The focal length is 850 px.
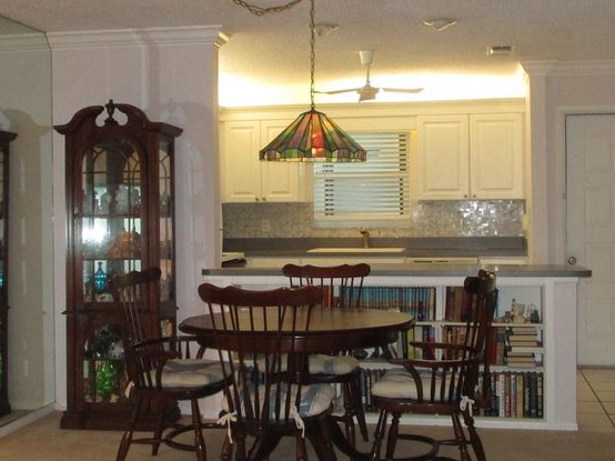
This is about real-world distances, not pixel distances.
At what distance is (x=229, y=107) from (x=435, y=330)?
159 inches

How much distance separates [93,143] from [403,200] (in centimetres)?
389

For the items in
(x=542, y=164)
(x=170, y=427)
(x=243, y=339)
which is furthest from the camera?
(x=542, y=164)

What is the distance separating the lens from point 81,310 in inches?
200

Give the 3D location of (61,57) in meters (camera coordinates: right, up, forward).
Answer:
(-1.61, 1.13, 5.52)

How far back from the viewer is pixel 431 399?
12.3ft

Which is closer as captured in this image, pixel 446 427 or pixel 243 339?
pixel 243 339

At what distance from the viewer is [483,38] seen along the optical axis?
5676 millimetres

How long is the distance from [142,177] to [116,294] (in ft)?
3.59

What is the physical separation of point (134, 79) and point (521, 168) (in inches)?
148

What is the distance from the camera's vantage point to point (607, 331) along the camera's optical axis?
6818 mm

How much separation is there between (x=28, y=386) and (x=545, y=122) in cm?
423

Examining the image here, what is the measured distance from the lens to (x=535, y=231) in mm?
6582

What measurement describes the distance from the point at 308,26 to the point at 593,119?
2778 millimetres

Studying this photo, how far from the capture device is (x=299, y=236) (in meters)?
8.40

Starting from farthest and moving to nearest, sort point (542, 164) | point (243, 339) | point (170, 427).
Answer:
point (542, 164), point (170, 427), point (243, 339)

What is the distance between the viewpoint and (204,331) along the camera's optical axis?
3.68m

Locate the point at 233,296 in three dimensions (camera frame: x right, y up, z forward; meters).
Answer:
(-0.29, -0.26, 3.35)

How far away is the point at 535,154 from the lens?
659 centimetres

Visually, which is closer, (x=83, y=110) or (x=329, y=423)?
(x=329, y=423)

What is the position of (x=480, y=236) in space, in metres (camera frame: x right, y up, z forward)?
(1.65, -0.05, 8.12)

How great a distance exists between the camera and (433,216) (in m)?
8.17
